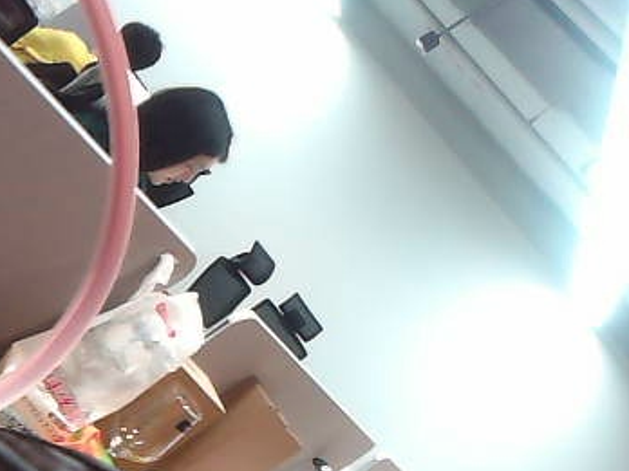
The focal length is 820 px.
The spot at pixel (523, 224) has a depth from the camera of 5.5 metres.
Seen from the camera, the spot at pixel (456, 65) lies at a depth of 5.6 metres.
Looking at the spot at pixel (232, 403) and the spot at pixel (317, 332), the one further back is the spot at pixel (317, 332).
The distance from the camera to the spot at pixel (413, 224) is 5.6 metres.
